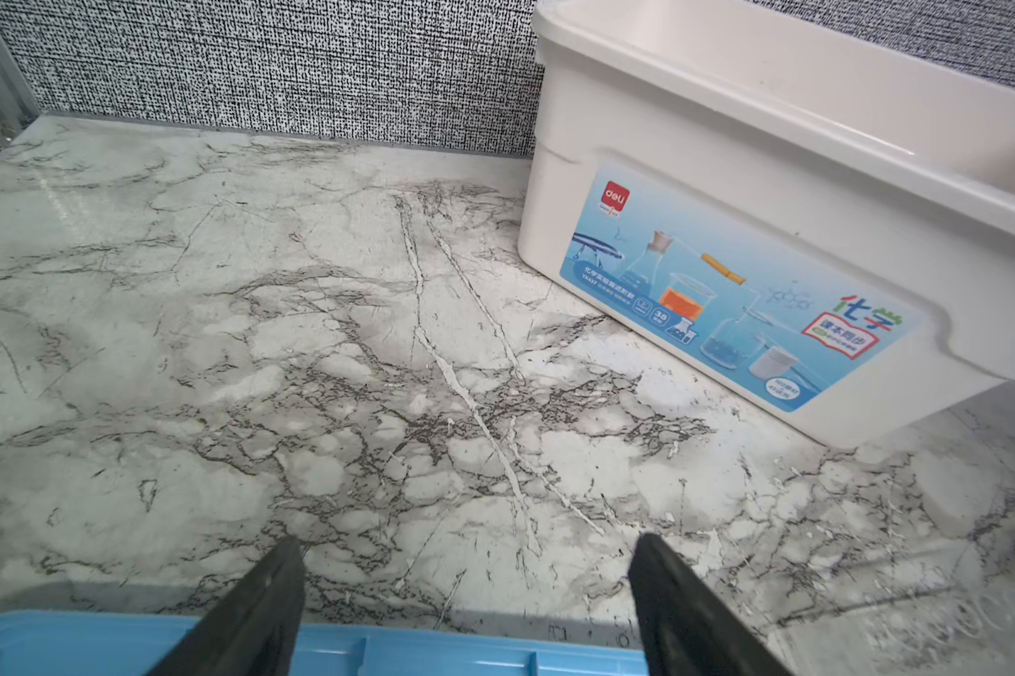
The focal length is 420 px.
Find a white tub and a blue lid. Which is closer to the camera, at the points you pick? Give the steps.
White tub: pixel (810, 158), depth ≈ 19.8 cm
Blue lid: pixel (18, 647), depth ≈ 16.7 cm
Compare the depths: 16.7 < 19.8
Closer to the camera: blue lid
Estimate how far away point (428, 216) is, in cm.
38.9
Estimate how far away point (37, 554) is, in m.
0.19
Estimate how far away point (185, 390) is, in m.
0.25
